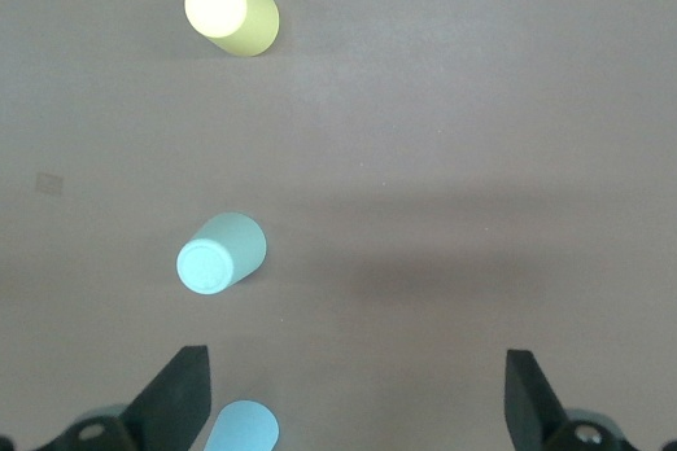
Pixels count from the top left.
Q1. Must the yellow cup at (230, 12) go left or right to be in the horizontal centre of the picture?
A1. right

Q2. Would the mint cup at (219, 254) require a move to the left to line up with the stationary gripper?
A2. no

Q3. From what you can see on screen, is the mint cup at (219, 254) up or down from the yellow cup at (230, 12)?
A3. down

